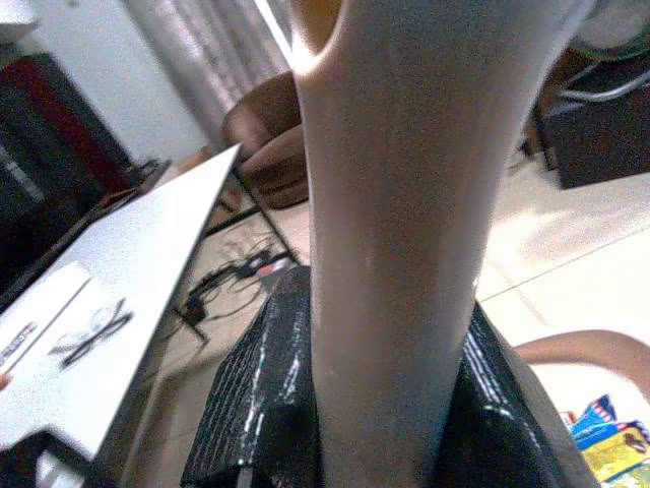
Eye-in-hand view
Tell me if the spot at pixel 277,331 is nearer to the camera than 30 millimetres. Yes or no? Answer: no
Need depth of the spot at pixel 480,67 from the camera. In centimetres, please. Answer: approx. 4.7 centimetres
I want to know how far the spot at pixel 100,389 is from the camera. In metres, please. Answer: approx. 0.549 metres
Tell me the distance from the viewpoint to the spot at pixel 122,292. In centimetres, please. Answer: approx. 79.1 centimetres
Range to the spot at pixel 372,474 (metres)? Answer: approx. 0.060 metres
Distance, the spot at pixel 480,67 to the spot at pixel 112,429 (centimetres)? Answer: approx. 55.8 centimetres
